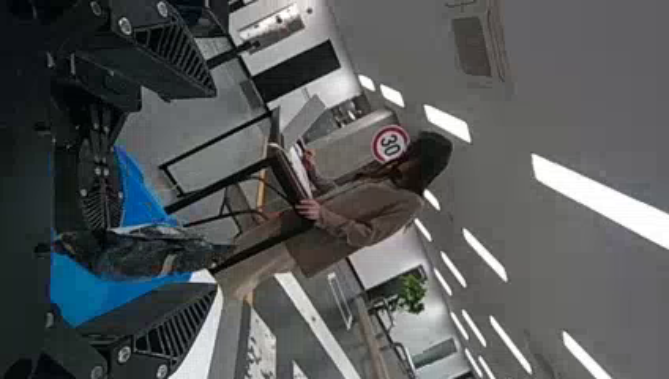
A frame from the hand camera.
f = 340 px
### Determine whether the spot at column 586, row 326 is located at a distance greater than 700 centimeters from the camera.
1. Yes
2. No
2.

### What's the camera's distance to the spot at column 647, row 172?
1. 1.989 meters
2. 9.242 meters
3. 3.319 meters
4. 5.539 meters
1.

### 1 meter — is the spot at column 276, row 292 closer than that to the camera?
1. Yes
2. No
2.

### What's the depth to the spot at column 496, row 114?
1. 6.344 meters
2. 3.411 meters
2.

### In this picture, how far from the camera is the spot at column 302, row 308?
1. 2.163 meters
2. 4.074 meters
2.

